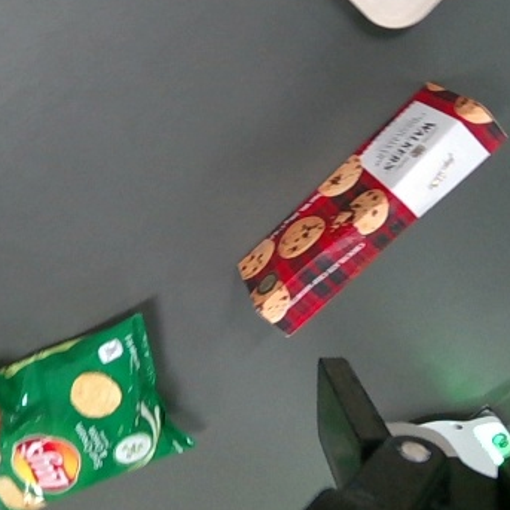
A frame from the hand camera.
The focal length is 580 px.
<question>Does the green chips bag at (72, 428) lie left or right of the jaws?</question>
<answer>Left</answer>
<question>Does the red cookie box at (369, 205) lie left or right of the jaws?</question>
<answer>Right</answer>
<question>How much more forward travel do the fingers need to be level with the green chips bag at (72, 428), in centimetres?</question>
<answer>31.4 centimetres</answer>
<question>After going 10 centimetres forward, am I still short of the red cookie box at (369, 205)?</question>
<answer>Yes</answer>
